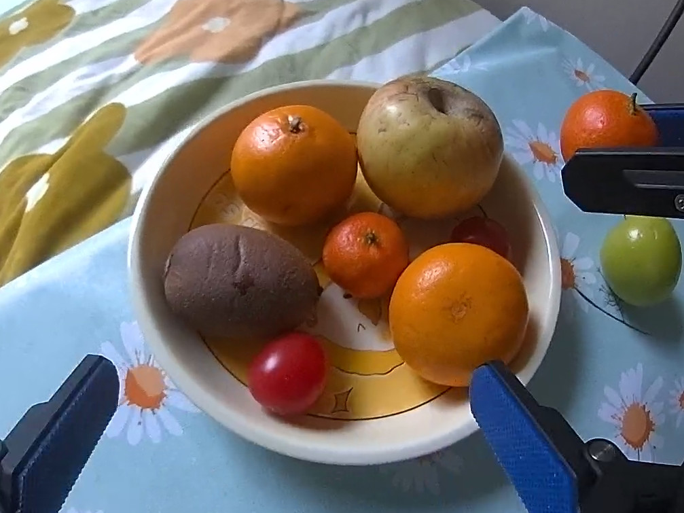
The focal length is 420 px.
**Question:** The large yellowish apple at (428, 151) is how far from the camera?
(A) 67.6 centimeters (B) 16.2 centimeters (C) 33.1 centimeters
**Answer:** (B)

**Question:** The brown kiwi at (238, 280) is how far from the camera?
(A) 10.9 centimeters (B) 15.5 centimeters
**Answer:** (B)

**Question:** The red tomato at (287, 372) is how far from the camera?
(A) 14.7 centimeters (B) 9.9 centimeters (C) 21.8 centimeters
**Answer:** (A)

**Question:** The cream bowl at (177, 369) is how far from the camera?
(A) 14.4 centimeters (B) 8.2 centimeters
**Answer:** (A)

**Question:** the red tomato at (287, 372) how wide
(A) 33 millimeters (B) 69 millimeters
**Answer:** (A)

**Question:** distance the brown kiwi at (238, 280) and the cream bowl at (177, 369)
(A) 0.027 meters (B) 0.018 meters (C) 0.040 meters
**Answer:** (C)

